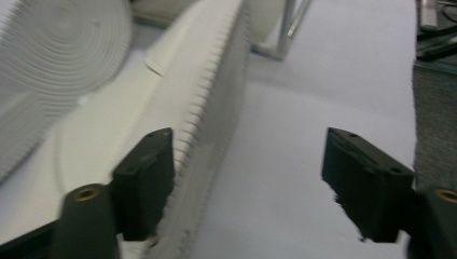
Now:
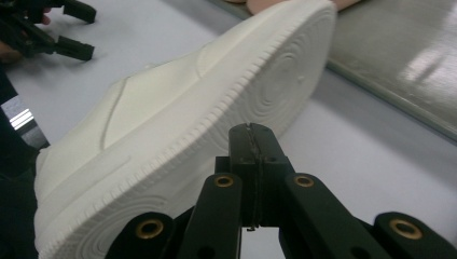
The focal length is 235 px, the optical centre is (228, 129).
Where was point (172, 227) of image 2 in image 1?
on the gripper
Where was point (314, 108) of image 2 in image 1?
[139, 54]
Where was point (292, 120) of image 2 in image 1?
[118, 65]
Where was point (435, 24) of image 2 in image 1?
out of view
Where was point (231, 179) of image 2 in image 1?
on the gripper
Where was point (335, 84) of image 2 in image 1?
[156, 34]
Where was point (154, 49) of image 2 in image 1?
out of view
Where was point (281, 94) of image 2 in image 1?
[77, 33]
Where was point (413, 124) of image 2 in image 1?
hidden
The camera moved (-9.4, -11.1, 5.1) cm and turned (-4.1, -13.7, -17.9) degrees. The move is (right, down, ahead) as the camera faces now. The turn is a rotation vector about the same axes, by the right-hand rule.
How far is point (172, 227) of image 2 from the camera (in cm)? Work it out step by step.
Match in image 1: it moves with the camera, so can't triangulate
Depth by eye: about 5.7 cm
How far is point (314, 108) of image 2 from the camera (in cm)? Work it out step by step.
Match in image 1: (139, 54)
Lens distortion: small
Without the rotation = (139, 54) rotated by (4.1, 13.7, 17.9) degrees = (225, 24)
Disparity in x = 225 - 314 = -89 px
Pixels from centre = 225 - 228 = -3 px
Depth = (focal length * move right - pixels from centre * move ahead) / disparity = (235 * (-9.4) - (-3) * 5.1) / (-89) = (-2209 - (-15.3)) / (-89) = -2193.7 / (-89) = 24.6 cm
